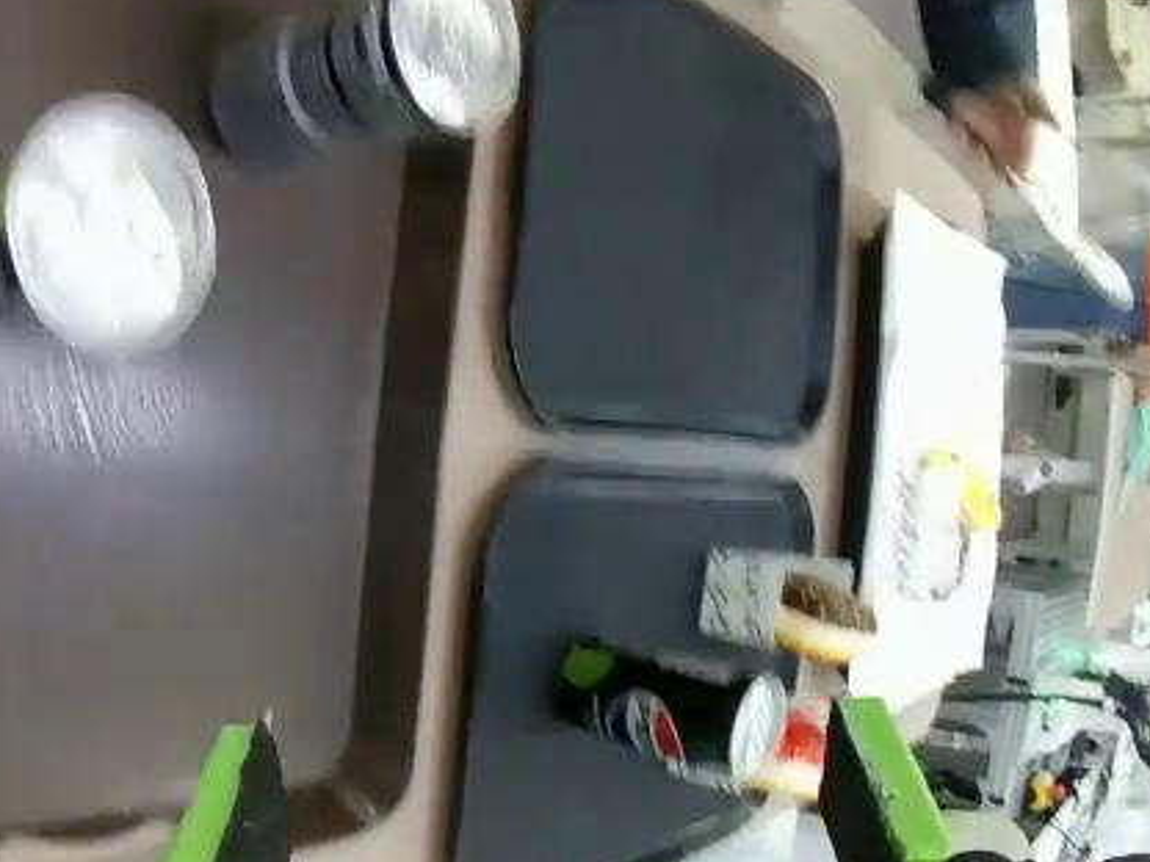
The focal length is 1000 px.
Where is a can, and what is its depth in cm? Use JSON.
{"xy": [709, 719], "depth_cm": 46.4}
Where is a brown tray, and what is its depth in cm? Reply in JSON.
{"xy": [15, 562], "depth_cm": 31.1}
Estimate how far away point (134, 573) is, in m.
0.35
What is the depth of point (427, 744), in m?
0.47
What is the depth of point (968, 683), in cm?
245.4
